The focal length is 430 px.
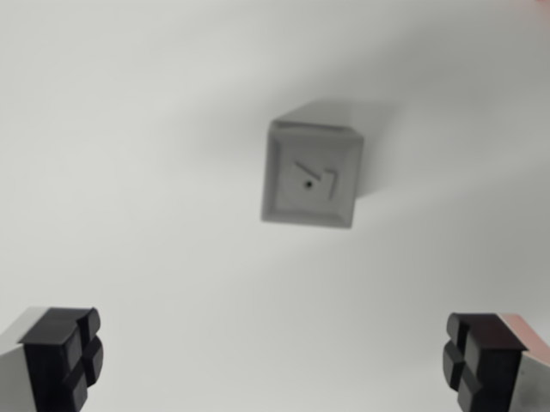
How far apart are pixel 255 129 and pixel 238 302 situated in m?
0.13

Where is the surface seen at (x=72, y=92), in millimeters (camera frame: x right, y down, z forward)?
(-135, -75, 283)

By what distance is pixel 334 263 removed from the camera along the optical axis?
316mm

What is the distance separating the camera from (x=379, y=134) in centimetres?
28.9

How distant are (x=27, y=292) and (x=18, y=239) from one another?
4.2 cm

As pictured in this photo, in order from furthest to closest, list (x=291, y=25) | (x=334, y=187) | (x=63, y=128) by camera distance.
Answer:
(x=63, y=128), (x=291, y=25), (x=334, y=187)

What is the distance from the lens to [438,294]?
0.32 metres

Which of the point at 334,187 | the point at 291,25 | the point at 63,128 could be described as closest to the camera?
the point at 334,187

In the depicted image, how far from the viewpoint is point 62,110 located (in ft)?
0.94

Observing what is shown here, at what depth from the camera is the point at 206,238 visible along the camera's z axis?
0.31 metres

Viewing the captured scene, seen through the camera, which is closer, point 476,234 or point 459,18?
point 459,18

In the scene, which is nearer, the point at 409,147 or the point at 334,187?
the point at 334,187

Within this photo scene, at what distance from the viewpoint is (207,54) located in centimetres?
27.6

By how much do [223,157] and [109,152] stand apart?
77 mm

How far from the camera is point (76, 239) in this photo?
12.33 inches

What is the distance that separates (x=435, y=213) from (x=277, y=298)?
0.424 ft

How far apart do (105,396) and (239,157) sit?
224 mm

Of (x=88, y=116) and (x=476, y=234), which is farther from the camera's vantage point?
(x=476, y=234)

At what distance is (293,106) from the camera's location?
284mm

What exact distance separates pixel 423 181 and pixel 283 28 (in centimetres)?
13.6

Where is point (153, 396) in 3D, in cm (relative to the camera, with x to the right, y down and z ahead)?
(-10.2, 15.2, 35.0)

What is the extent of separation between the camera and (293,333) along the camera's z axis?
33.3 centimetres

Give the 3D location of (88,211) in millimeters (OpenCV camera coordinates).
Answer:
(-135, 3, 307)
